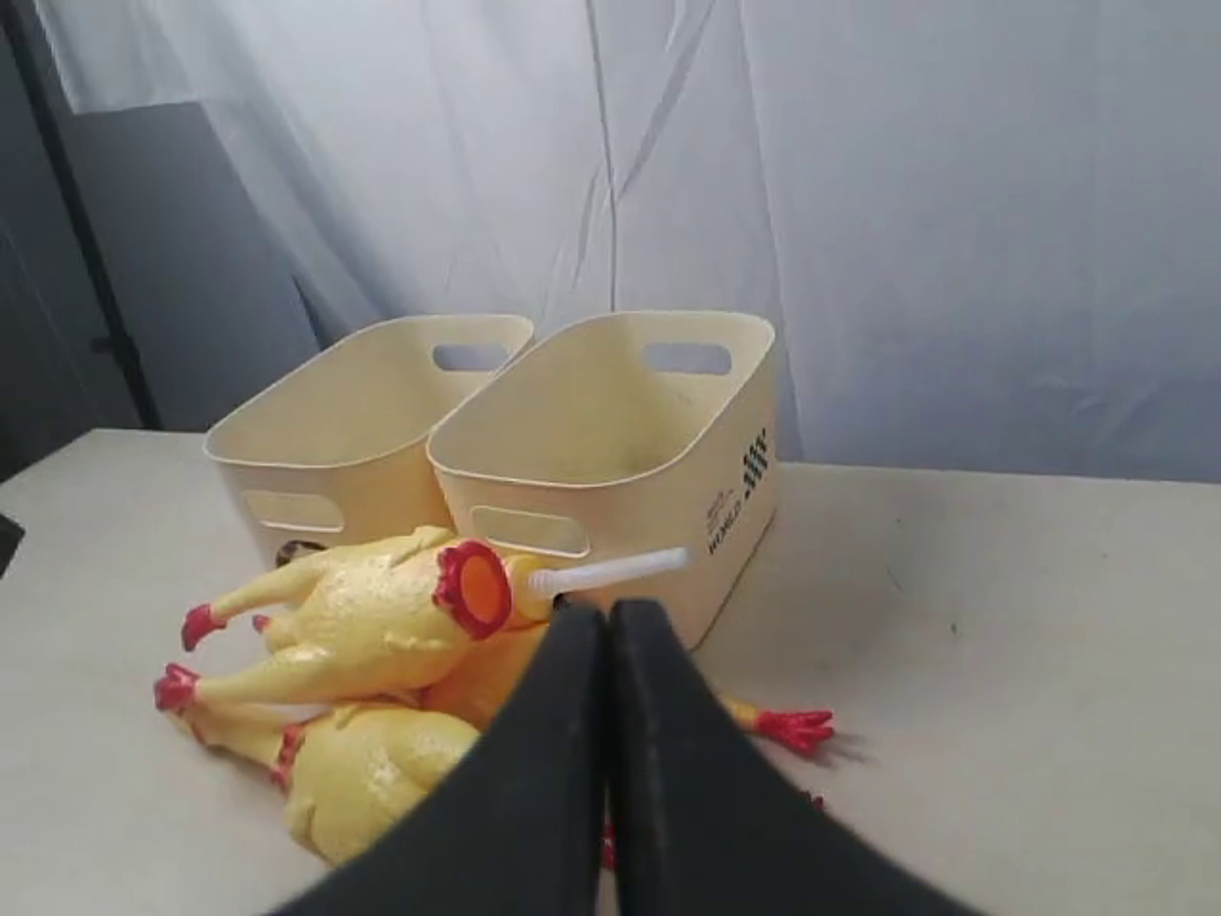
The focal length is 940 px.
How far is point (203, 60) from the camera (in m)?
1.037
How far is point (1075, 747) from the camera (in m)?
0.473
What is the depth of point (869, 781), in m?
0.477
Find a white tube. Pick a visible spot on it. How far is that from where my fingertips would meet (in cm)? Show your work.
Where the fingertips would meet: pixel (602, 667), depth ≈ 12.0 cm
White tube: pixel (548, 582), depth ≈ 52.2 cm
Forward = object depth − fingertip depth = 52.2 − 12.0 = 40.2 cm
Right of the fingertips ≈ -3.2 cm
Down from the fingertips ≈ 6.0 cm
Distance = √(forward² + right² + down²) = √(40.2² + (-3.2)² + 6.0²) = 40.8 cm
